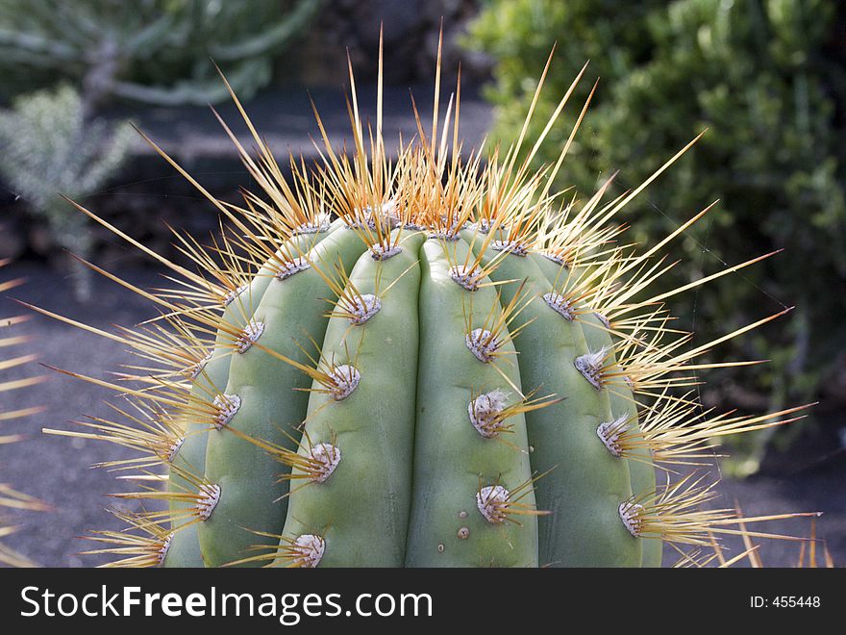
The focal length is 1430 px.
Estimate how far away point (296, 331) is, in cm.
49.8
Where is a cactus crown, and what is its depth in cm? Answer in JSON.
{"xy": [417, 369], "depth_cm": 49.1}
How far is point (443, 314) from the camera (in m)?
0.491
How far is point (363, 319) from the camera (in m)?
0.485
